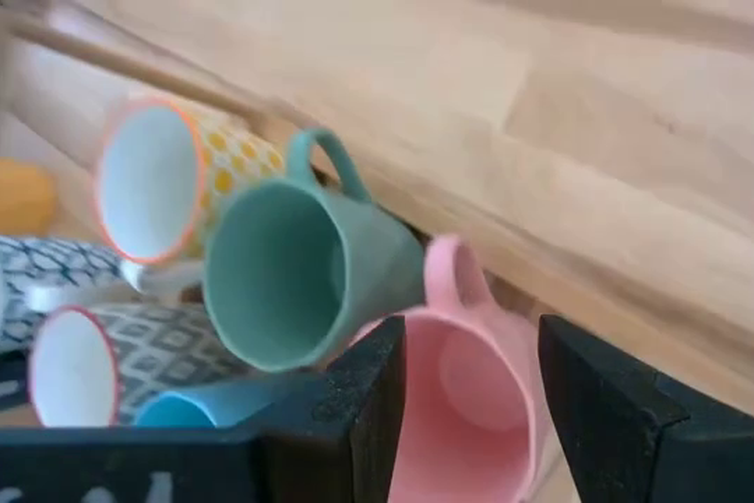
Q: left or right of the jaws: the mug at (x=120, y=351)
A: Going by the photo, left.
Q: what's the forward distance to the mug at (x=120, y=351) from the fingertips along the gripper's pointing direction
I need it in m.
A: Approximately 0.118 meters.
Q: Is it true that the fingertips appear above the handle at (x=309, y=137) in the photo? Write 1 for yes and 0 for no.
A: 0.
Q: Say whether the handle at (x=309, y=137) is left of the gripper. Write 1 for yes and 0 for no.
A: 1
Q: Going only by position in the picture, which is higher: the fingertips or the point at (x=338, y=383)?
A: The fingertips are higher in the picture.
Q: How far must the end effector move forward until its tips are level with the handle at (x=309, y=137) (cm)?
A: Still 13.5 centimeters.
